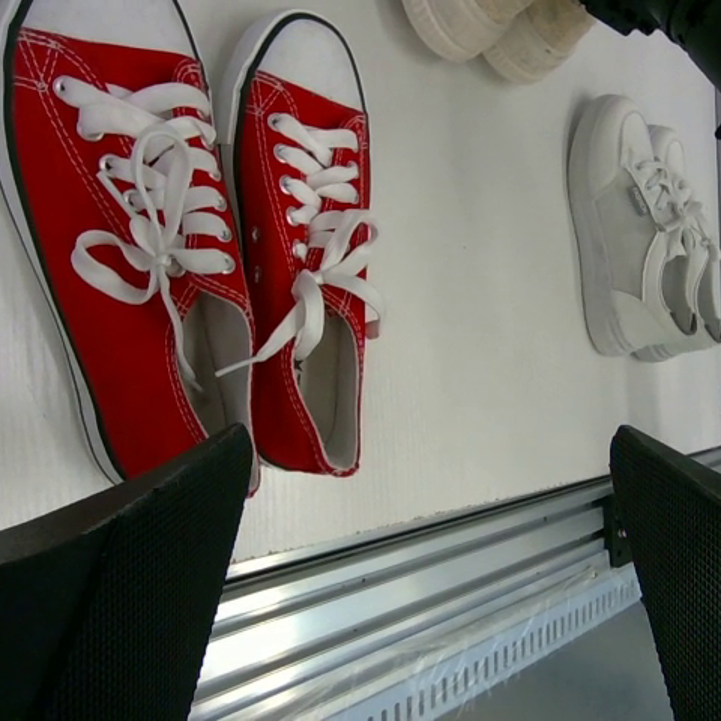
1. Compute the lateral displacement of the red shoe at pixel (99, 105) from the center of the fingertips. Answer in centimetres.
Left by 13.3 centimetres
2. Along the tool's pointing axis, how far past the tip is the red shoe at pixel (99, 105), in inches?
5.8 inches
